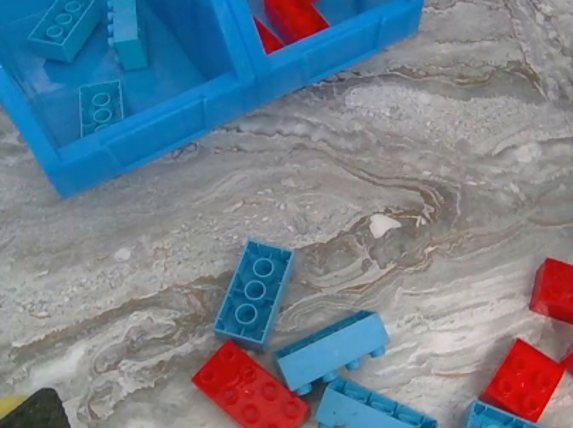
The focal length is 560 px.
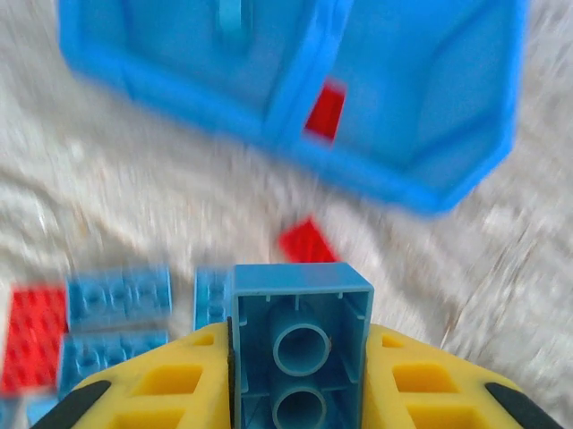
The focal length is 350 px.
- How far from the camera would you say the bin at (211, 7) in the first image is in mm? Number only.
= 367
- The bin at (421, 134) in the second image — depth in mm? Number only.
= 348
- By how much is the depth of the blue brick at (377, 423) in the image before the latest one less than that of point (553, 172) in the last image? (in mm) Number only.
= 127
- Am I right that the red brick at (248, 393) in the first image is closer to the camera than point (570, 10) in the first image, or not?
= Yes.
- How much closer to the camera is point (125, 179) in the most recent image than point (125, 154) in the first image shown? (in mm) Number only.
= 111
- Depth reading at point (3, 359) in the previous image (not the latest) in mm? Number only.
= 350
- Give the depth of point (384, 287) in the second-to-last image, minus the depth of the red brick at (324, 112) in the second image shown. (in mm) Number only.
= 57
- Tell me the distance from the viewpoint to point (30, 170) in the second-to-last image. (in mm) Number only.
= 426
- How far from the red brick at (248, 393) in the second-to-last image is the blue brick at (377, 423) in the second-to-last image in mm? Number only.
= 74
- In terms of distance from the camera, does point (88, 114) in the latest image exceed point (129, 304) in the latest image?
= Yes.
